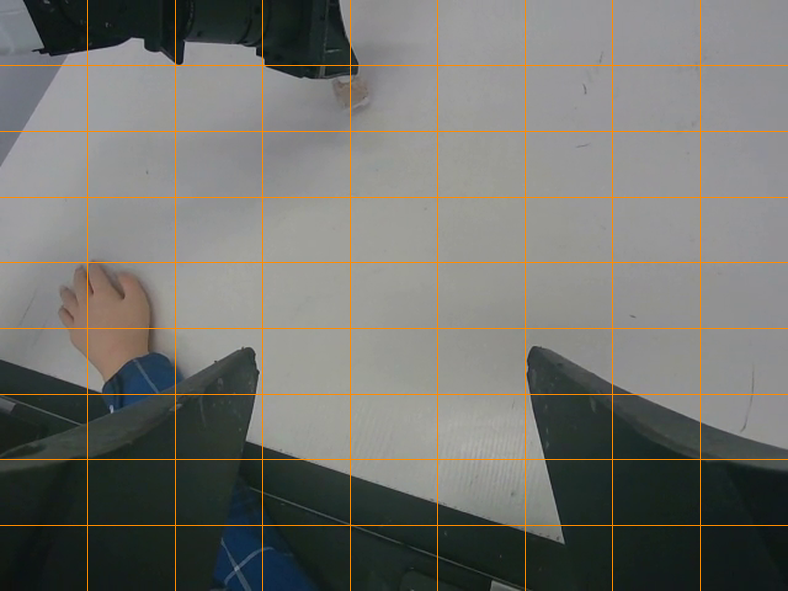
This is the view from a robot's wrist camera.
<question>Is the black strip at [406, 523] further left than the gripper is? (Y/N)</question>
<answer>N.</answer>
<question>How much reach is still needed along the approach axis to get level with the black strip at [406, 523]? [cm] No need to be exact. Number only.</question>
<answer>2</answer>
